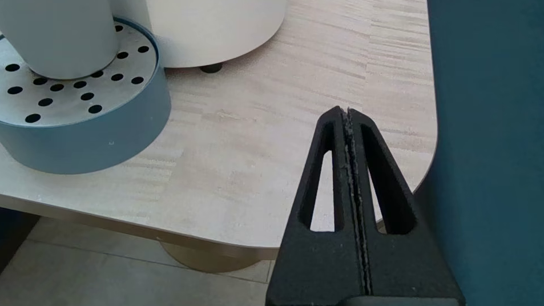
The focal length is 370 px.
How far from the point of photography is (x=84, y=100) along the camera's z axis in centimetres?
24.8

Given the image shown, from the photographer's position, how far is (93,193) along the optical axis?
0.260 m

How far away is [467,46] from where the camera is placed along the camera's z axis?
86.3 cm

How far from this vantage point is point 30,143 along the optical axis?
24.2cm

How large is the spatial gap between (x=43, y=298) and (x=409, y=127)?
1.011m

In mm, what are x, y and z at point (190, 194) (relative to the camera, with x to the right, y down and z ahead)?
(-56, 28, 262)

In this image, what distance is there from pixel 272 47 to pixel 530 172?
0.576 meters

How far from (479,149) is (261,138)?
1.828 feet

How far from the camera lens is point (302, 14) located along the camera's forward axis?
0.401 meters

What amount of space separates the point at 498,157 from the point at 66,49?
704 millimetres

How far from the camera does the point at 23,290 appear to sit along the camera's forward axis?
3.195 feet

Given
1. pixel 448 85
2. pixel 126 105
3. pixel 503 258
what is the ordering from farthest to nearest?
pixel 448 85, pixel 503 258, pixel 126 105

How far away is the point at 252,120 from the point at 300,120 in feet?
0.129

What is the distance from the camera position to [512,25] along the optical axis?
3.022ft

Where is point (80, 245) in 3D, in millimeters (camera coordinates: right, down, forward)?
(-505, 244, 1037)

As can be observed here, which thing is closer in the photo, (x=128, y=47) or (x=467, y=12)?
(x=128, y=47)

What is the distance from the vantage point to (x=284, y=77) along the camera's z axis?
0.336 m

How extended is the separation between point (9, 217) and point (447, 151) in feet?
3.384

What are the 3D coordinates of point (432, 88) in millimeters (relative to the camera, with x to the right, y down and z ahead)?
(154, -62, 336)

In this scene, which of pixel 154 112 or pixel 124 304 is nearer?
pixel 154 112

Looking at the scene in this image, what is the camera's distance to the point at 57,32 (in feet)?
0.755

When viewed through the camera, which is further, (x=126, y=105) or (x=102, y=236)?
(x=102, y=236)

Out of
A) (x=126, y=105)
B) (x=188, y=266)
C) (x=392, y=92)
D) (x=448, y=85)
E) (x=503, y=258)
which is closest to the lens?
(x=126, y=105)
